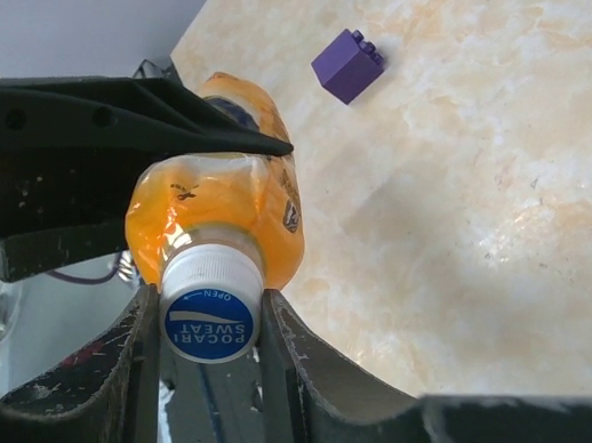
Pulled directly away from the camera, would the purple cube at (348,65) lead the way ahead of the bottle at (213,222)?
yes

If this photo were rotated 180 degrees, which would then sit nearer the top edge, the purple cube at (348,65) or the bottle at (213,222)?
the bottle

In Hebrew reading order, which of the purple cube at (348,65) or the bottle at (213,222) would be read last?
the bottle

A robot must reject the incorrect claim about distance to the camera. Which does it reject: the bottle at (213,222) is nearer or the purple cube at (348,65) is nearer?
the purple cube is nearer

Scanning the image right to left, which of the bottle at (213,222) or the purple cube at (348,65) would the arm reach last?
the bottle

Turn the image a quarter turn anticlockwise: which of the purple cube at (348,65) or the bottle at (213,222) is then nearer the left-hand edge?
the purple cube

